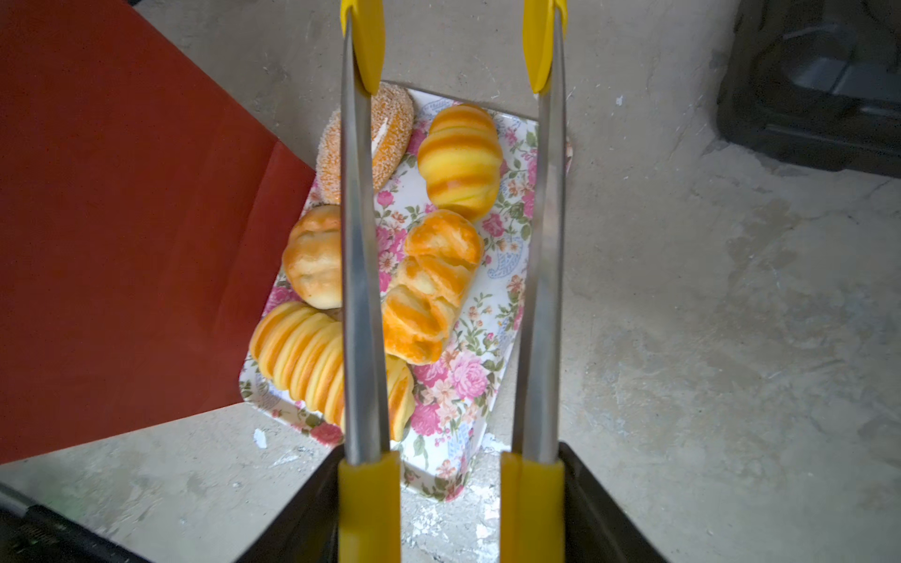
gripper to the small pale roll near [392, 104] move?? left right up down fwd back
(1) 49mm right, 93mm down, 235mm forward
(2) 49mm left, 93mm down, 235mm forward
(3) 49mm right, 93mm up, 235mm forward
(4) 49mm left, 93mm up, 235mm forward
4

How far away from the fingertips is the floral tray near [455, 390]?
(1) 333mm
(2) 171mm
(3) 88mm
2

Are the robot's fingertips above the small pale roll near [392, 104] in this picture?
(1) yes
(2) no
2

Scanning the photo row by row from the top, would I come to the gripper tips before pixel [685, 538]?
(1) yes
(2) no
1

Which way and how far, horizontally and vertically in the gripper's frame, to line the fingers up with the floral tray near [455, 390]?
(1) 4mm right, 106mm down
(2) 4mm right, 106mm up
1

